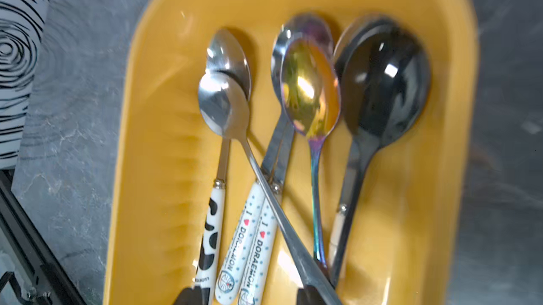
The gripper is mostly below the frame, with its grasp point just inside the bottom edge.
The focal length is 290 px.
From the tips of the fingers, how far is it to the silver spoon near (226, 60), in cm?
Estimated at 13.5 centimeters.
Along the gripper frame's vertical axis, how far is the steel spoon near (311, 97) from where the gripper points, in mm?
Move the gripper 39 millimeters up.
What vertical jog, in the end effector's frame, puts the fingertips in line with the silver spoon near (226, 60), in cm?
It's 4.7 centimeters up.
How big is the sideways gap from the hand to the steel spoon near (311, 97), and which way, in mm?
I'd say 32 millimeters to the right.
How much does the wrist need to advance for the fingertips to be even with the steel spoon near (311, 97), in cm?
The steel spoon near (311, 97): 8.0 centimeters.
